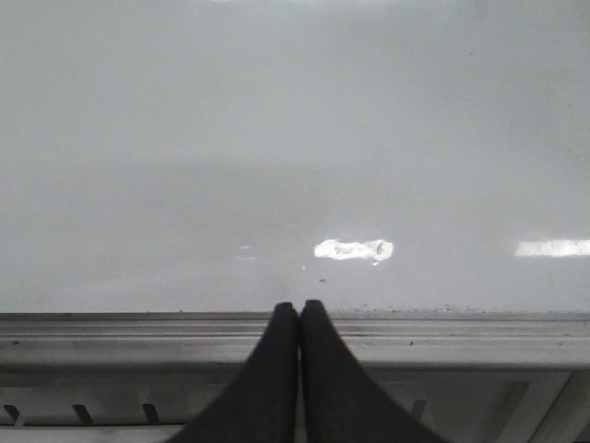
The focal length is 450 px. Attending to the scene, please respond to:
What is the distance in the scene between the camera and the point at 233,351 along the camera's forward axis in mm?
158

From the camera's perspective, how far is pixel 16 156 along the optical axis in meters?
0.169

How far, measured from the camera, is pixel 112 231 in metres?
0.171

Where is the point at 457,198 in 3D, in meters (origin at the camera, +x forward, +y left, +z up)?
(0.175, -0.062, 0.005)

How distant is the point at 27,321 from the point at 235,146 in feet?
0.319

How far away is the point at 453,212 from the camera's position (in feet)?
0.574

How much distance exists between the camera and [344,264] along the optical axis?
0.174 metres

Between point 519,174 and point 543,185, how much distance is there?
1.0cm

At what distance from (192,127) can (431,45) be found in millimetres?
97

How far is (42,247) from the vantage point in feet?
0.555

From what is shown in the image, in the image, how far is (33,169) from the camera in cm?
16.9

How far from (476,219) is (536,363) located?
0.055 metres

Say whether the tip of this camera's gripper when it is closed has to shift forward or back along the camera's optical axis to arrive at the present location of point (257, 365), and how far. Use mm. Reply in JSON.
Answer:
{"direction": "back", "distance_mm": 35}

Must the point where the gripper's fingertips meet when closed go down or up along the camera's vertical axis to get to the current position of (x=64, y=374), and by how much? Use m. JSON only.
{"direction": "down", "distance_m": 0.025}

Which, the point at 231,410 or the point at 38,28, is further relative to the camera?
the point at 38,28

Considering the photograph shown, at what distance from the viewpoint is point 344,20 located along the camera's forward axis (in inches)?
6.86

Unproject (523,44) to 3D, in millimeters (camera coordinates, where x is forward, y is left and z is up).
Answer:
(176, -87, 64)

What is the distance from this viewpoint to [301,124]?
0.174 metres

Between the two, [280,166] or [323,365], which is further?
[280,166]

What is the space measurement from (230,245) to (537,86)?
0.440 ft

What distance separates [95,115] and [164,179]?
0.114 feet

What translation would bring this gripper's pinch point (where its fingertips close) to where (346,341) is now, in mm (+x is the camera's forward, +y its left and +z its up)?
(43, -16, -14)

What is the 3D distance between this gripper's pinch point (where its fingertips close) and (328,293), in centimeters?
5.6

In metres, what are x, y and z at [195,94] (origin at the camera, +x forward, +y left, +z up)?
(0.172, 0.039, 0.045)
